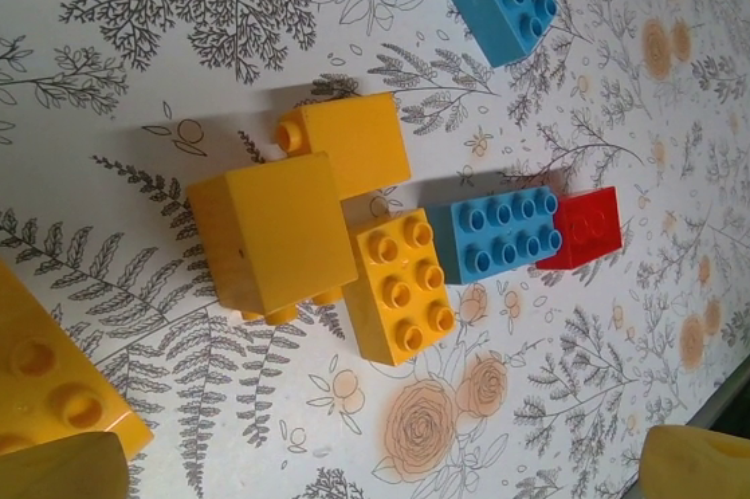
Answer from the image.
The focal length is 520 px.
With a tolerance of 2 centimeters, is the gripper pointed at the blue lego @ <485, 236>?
no
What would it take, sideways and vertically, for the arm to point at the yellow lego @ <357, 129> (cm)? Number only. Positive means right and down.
[-0.8, -3.5]
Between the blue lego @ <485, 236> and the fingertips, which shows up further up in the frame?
the blue lego @ <485, 236>
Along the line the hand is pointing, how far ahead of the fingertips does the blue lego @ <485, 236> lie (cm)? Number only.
12.1
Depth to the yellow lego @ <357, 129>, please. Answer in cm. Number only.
17.3
